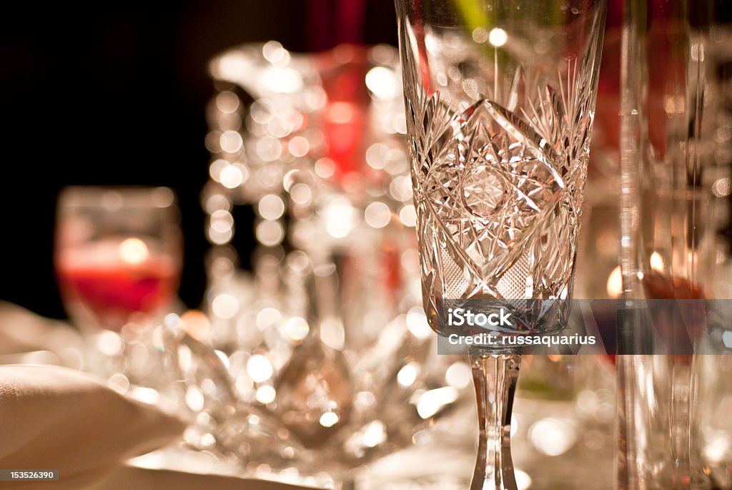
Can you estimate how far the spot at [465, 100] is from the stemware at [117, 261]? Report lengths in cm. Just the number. 45.8
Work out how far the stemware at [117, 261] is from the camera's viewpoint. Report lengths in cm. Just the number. 72.8
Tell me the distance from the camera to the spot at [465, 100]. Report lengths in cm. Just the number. 30.6
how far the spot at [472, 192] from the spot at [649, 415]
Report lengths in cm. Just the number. 8.0
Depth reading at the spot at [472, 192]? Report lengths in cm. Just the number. 30.9
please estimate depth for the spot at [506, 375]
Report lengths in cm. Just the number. 31.2
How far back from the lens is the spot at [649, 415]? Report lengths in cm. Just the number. 33.0
